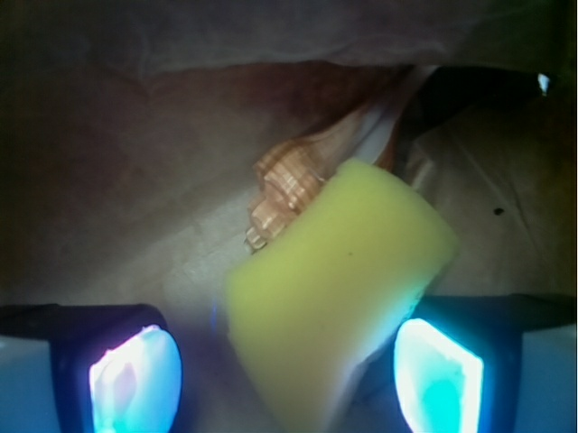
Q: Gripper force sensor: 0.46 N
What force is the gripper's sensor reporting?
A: 0.46 N
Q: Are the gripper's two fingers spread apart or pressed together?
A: Spread apart
Q: Along the viewing direction, how far away is the spot at pixel (213, 204)? Reply in plain English.
A: 0.102 metres, roughly.
Q: Distance of the spot at pixel (434, 173) from the lens? Reply in plain English.
A: Estimated at 0.098 metres.
Q: Need depth of the spot at pixel (187, 243) from the camera. Reply in plain English.
A: 0.100 metres.
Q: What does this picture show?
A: A wrist or gripper camera view shows a yellow-green, sponge-like block lying against a ribbed tan seashell, with two glowing gripper fingers at the bottom corners.
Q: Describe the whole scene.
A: In a dimly lit space with a pale, brownish surface, a yellow-green foam-like block partly covers a spiral tan shell. Two dark gripper fingers with brightly glowing tips, one pinkish to cyan and the other cyan-blue, reach in from the lower corners. A pale, cloth-like material runs across the top, and there is a dark gap at the upper right.
Q: Estimate the camera's range to the ribbed tan shell located at (284, 189). Reply in plain English.
A: 0.080 metres, roughly.
